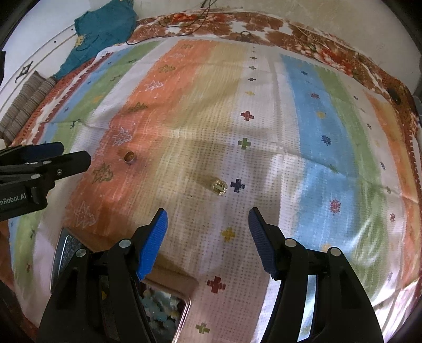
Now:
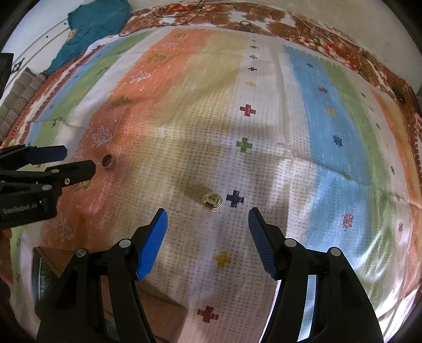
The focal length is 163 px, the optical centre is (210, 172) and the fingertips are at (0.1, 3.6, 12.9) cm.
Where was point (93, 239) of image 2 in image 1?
[115, 223]
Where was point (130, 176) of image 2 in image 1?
[151, 169]
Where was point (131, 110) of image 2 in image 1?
[148, 115]
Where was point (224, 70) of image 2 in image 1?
[227, 81]
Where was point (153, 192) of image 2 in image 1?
[171, 181]
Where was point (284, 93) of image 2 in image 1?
[278, 99]
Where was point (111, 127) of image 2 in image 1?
[130, 129]
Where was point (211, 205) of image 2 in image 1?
[219, 190]
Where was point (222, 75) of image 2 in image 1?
[225, 86]
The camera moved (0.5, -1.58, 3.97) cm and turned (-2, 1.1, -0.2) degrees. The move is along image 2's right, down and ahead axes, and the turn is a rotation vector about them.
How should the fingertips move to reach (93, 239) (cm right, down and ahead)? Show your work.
Match in image 1: (115, 223)
Lens distortion: too large to triangulate
Estimated depth ≈ 13.2 cm
Right of the camera ≈ -12.8 cm
Down from the camera ≈ 7.3 cm
From the fingertips = (right, down, depth) - fingertips = (-12.8, 7.3, 13.2) - (0.1, 3.6, 12.9) = (-12.9, 3.7, 0.3) cm
Would the fingertips close on that exact spot? no
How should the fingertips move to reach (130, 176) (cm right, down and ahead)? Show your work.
Match in image 1: (151, 169)
Lens distortion: too large to triangulate
Estimated depth ≈ 16.1 cm
Right of the camera ≈ -8.7 cm
Down from the camera ≈ 0.4 cm
From the fingertips = (right, down, depth) - fingertips = (-8.7, 0.4, 16.1) - (0.1, 3.6, 12.9) = (-8.8, -3.2, 3.2) cm
Would the fingertips close on that exact spot? no
